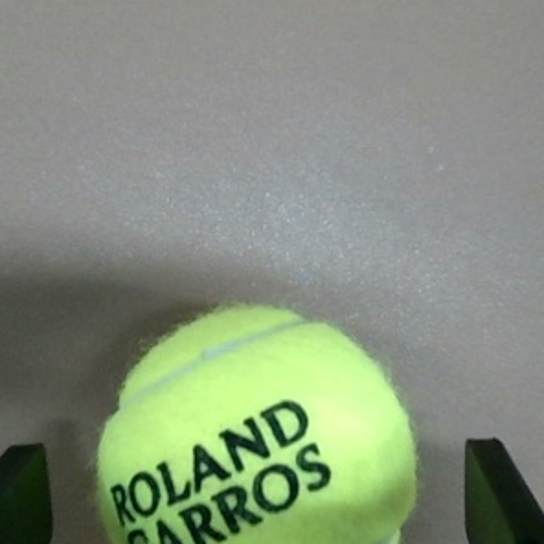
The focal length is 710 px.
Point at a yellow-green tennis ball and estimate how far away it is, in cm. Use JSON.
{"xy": [258, 447], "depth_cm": 12.9}
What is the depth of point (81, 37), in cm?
18.7
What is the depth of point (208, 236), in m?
0.19
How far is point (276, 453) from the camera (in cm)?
12.9
